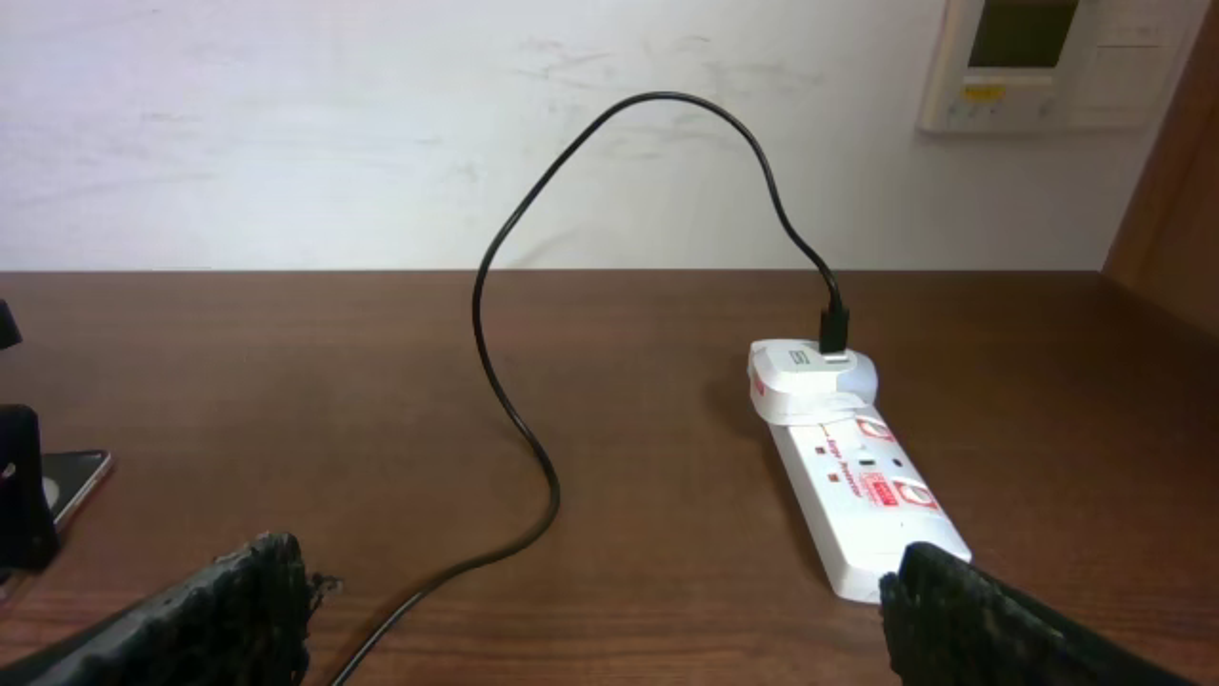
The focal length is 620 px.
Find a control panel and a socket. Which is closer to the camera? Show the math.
Control panel: pixel (1031, 56), depth ≈ 53.2 cm
Socket: pixel (850, 475), depth ≈ 31.9 cm
Comparison: 31.9 < 53.2
Answer: socket
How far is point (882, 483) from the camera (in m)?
0.32
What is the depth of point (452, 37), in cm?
51.0
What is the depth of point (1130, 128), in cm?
57.0
